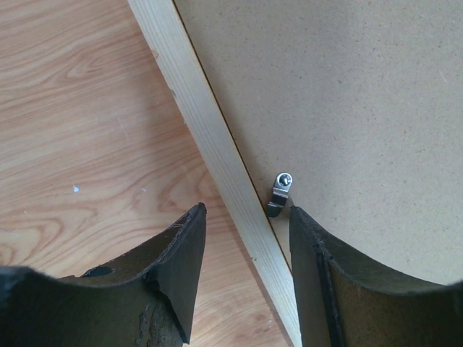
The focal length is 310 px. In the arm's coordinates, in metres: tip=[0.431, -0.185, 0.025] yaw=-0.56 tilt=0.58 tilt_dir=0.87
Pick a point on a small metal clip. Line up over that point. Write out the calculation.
Small metal clip: at (283, 182)
Spot straight below the gripper: (246, 210)
Error right in the picture ≈ 0.018 m
Error up in the picture ≈ 0.013 m
Picture right, in the arm's axes = (cos(yaw), sin(yaw)) = (cos(-0.56), sin(-0.56)) = (0.847, -0.531)
Picture up, in the arm's axes = (-sin(yaw), cos(yaw)) = (0.531, 0.847)
Move = error right × picture right + error up × picture up = 0.018 × (0.847, -0.531) + 0.013 × (0.531, 0.847) = (0.022, 0.001) m
New position = tip + move = (0.431, -0.185) + (0.022, 0.001) = (0.453, -0.184) m
Length of the move = √(0.022² + 0.001²) = 0.022 m
Lined up to begin with (within 0.02 m)? 0.022 ≥ 0.02, so no
